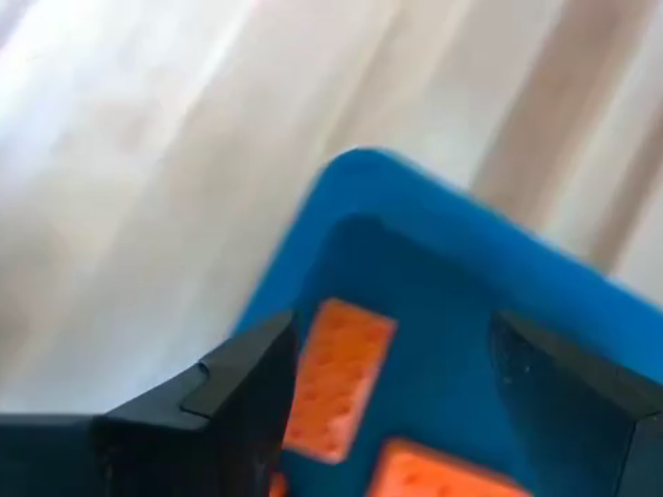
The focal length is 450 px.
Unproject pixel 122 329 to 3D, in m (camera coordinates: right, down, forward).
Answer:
(-0.095, 0.037, 0.209)

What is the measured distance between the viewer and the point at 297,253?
21.2 cm

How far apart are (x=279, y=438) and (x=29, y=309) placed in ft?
0.564

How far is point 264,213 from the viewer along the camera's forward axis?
0.699 feet

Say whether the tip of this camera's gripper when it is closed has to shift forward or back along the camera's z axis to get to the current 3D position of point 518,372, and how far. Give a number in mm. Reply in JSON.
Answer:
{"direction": "back", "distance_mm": 21}

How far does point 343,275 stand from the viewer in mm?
213

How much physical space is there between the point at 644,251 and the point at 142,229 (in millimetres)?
247

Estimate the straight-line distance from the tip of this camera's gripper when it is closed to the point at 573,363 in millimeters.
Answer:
43

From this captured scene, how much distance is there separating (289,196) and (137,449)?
0.177 m

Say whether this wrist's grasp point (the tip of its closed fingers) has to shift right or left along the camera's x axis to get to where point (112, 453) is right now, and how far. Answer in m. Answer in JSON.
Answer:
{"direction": "left", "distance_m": 0.036}

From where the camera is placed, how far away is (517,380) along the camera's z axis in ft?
0.289

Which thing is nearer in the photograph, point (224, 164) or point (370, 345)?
point (370, 345)

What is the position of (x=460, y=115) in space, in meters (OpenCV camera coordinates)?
(0.064, -0.066, 0.218)

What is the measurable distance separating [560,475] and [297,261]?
0.153 m

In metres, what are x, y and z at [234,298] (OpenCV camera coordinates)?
(-0.045, 0.023, 0.211)

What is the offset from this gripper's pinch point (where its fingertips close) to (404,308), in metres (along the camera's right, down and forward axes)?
(0.018, 0.009, 0.104)

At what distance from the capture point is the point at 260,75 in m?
0.216

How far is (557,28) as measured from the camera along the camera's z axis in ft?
0.729

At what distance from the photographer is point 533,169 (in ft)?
0.715

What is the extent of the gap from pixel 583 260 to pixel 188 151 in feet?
0.655

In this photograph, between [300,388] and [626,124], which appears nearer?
[300,388]

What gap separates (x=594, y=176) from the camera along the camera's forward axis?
21.9 cm

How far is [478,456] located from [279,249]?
0.453ft

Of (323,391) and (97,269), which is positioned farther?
(97,269)

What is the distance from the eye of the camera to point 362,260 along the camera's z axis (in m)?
0.213
